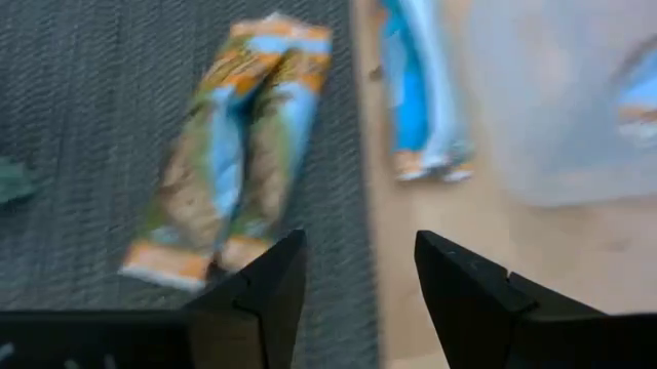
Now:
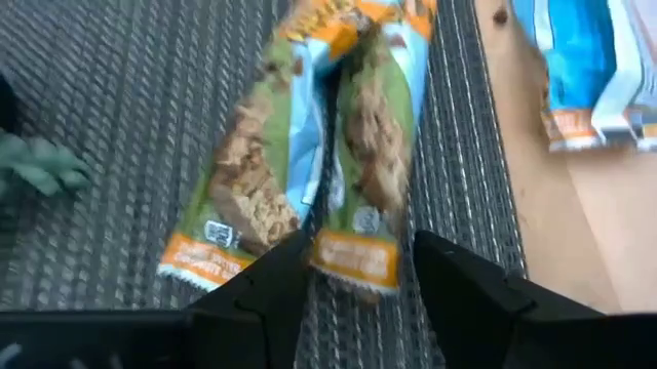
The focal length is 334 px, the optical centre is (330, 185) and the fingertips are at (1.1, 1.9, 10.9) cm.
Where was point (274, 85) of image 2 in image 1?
[199, 122]
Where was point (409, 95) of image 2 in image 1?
[293, 138]
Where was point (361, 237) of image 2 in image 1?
[252, 240]
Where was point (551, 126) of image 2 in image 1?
[397, 162]
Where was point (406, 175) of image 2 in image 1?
[285, 196]
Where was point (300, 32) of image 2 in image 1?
[217, 77]
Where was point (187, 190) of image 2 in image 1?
[128, 199]
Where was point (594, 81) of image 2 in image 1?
[425, 131]
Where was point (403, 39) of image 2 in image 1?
[293, 93]
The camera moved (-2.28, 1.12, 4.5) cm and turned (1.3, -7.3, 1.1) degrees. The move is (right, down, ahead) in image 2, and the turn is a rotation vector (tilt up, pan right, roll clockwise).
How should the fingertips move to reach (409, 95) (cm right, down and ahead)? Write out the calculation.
In image 1: (293, 138)
Lens distortion: small
Corrected for the turn = (293, 138) rotated by (-1.3, 7.3, -1.1) degrees = (335, 146)
Disparity in x = 335 - 409 = -74 px
Pixels from centre = 335 - 330 = 5 px
Depth = (focal length * move right - pixels from centre * move ahead) / disparity = (334 * (-2.28) - 5 * 4.5) / (-74) = (-761.52 - 22.5) / (-74) = -784.02 / (-74) = 10.6 cm
Right of the camera = (x - centre x) * depth / focal length = (409 - 330) * 10.6 / 334 = 2.5 cm
Down from the camera = (y - centre y) * depth / focal length = (95 - 185) * 10.6 / 334 = -2.9 cm
From the fingertips = (right, down, depth) - fingertips = (2.5, -2.9, 10.6) - (1.1, 1.9, 10.9) = (1.4, -4.8, -0.3) cm
Between the fingers? no
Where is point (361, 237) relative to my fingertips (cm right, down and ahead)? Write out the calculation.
In image 1: (252, 240)
Lens distortion: small
Corrected for the turn = (252, 240) rotated by (-1.3, 7.3, -1.1) degrees = (297, 248)
Disparity in x = 297 - 361 = -64 px
Pixels from centre = 297 - 330 = -33 px
Depth = (focal length * move right - pixels from centre * move ahead) / disparity = (334 * (-2.28) - (-33) * 4.5) / (-64) = (-761.52 - (-148.5)) / (-64) = -613.02 / (-64) = 9.6 cm
Right of the camera = (x - centre x) * depth / focal length = (361 - 330) * 9.6 / 334 = 0.9 cm
Down from the camera = (y - centre y) * depth / focal length = (237 - 185) * 9.6 / 334 = 1.5 cm
From the fingertips = (right, down, depth) - fingertips = (0.9, 1.5, 9.6) - (1.1, 1.9, 10.9) = (-0.2, -0.4, -1.3) cm
Between the fingers? yes
